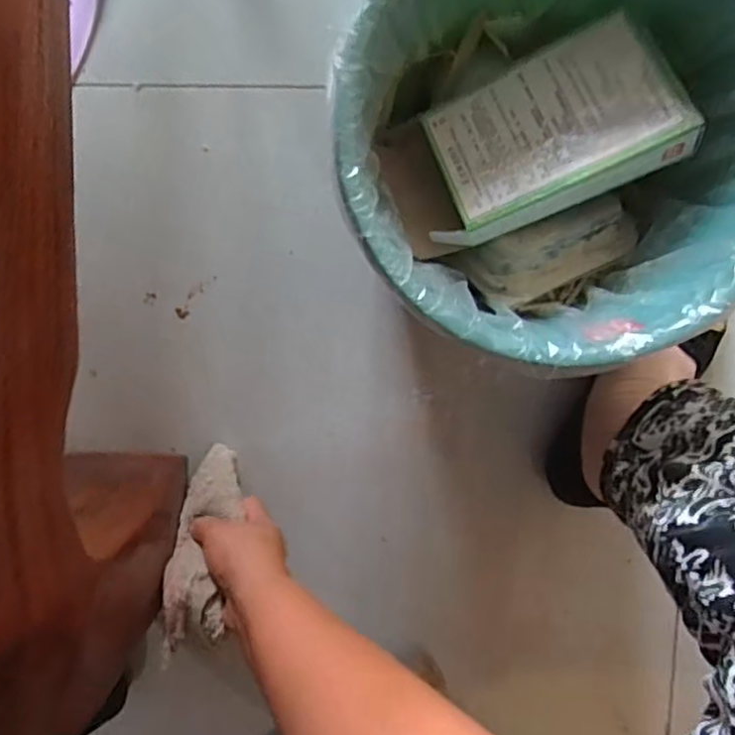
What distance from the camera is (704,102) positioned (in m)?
0.36

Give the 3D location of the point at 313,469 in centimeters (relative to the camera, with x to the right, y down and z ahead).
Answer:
(-4.9, 9.2, 60.5)

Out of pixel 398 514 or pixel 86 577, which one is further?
pixel 398 514

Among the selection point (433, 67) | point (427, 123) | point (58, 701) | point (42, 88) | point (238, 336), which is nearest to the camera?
point (42, 88)

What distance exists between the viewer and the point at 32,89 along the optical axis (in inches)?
11.44

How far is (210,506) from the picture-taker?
0.53 metres

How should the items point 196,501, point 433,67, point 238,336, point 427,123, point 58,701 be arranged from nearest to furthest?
point 58,701, point 427,123, point 433,67, point 196,501, point 238,336

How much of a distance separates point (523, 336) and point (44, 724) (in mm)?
306

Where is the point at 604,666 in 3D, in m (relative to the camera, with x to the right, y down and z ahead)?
(0.209, 0.263, 0.591)

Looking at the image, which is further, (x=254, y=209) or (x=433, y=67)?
(x=254, y=209)

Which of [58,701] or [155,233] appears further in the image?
[155,233]

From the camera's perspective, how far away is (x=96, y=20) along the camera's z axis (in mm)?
543

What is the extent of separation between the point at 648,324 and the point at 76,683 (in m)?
0.35

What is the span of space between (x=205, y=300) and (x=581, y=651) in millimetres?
462

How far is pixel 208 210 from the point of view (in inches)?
22.37

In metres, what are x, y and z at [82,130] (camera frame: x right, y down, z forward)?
(-0.236, -0.196, 0.552)

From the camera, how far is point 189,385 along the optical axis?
59.0 cm

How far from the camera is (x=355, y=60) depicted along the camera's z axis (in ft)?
1.03

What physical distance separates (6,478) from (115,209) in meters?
0.33

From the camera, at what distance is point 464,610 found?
69.1 cm

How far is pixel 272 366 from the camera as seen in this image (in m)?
0.59

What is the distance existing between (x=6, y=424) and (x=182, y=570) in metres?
0.23

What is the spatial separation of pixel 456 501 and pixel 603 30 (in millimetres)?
387
